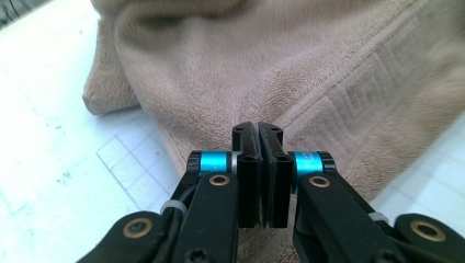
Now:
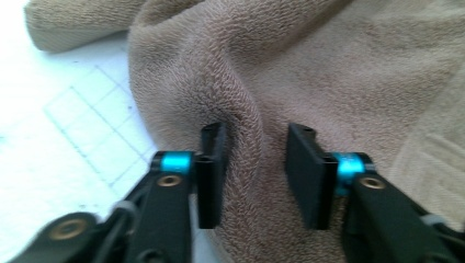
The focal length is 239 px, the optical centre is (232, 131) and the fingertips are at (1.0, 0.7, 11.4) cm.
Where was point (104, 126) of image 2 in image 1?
[139, 167]
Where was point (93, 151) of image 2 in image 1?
[131, 186]
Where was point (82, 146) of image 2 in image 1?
[123, 182]
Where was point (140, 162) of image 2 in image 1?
[165, 195]
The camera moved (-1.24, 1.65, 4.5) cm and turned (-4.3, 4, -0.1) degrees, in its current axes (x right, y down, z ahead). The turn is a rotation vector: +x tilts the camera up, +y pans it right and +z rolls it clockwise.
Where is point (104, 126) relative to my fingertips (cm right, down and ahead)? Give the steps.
Same point in image 1: (139, 167)
Lens distortion: small
Without the rotation = (139, 167) rotated by (4.3, -4, 0.1) degrees = (120, 149)
Disparity in y = 149 - 126 = 23 px
Pixels from centre = 149 - 131 = 18 px
Depth = (focal length * move down - pixels from centre * move ahead) / disparity = (239 * 1.65 - 18 * 4.5) / 23 = (394.35 - 81) / 23 = 313.35 / 23 = 13.6 cm
Right of the camera = (x - centre x) * depth / focal length = (104 - 232) * 13.6 / 239 = -7.3 cm
Down from the camera = (y - centre y) * depth / focal length = (126 - 131) * 13.6 / 239 = -0.3 cm
Offset = (right, down, depth) - fingertips = (-7.3, -0.3, 13.6) - (1.0, 0.7, 11.4) = (-8.3, -1.0, 2.2) cm
Between the fingers? no
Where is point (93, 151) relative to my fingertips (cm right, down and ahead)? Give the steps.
Same point in image 1: (131, 186)
Lens distortion: small
Without the rotation = (131, 186) rotated by (4.3, -4, 0.1) degrees = (112, 169)
Disparity in x = 112 - 93 = 19 px
Pixels from centre = 112 - 232 = -120 px
Depth = (focal length * move right - pixels from centre * move ahead) / disparity = (239 * (-1.24) - (-120) * 4.5) / 19 = (-296.36 - (-540)) / 19 = 243.64 / 19 = 12.8 cm
Right of the camera = (x - centre x) * depth / focal length = (93 - 232) * 12.8 / 239 = -7.4 cm
Down from the camera = (y - centre y) * depth / focal length = (151 - 131) * 12.8 / 239 = 1.1 cm
Offset = (right, down, depth) - fingertips = (-7.4, 1.1, 12.8) - (1.0, 0.7, 11.4) = (-8.4, 0.4, 1.4) cm
Between the fingers? no
